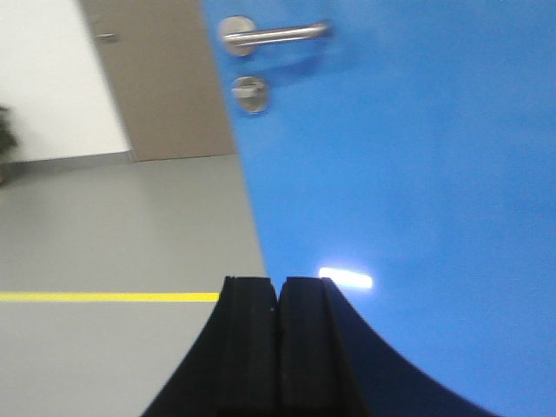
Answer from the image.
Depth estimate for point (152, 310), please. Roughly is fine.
Roughly 1.7 meters.
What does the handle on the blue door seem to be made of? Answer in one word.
Metal
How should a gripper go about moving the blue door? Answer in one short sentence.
Hold the lever and swing the door slowly on its hinges, keeping clear of its edge.
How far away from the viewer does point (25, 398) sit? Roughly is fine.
Roughly 1.4 meters.
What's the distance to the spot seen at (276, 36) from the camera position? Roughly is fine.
Roughly 0.5 meters.
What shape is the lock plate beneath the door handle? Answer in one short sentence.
The lock plate is round.
